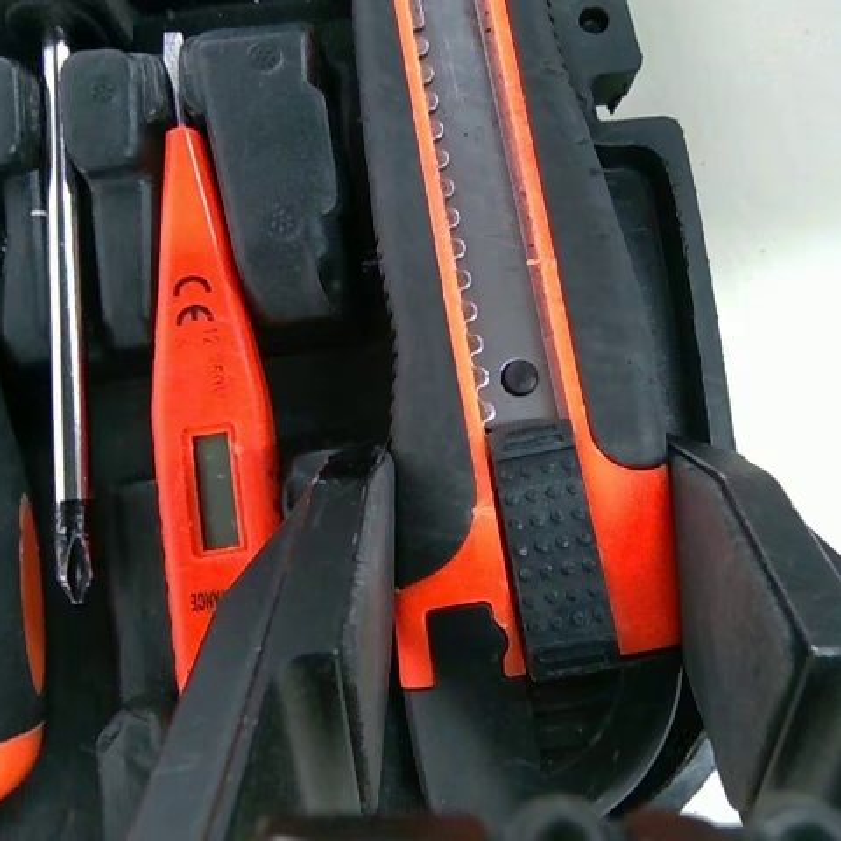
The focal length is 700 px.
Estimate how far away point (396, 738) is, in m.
0.093
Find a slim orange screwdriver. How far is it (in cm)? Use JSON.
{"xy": [211, 410], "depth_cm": 10.0}
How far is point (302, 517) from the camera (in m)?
0.082
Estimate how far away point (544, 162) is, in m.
0.105
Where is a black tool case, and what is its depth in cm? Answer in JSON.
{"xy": [291, 183], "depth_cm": 10.7}
